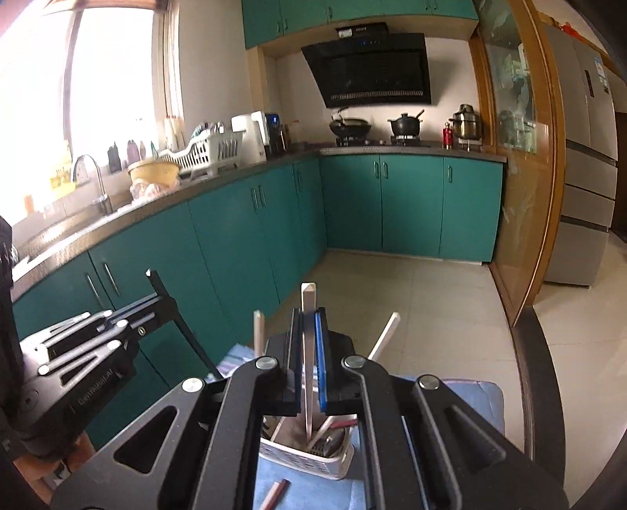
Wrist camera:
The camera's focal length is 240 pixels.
With the surface at x=278, y=177 as zero, what's the depth of the surface at x=439, y=252, in metres? No need to be exact. Answer: 0.4
How far from the camera would you say the surface at x=448, y=166 is, in metres? No need to be exact. Answer: 1.3
What's the depth to the surface at x=219, y=186, in metres? No need to be exact. Answer: 0.8
Which is further into the scene, the surface at x=242, y=103 or the surface at x=211, y=391? Answer: surface at x=242, y=103
For this image, determine the depth of the surface at x=319, y=95. Give it in metres. No need to be exact. Answer: 1.8
Measure the surface at x=439, y=252 to the surface at x=211, y=391, straight line. Give it in metres. No need to be exact. Answer: 1.8
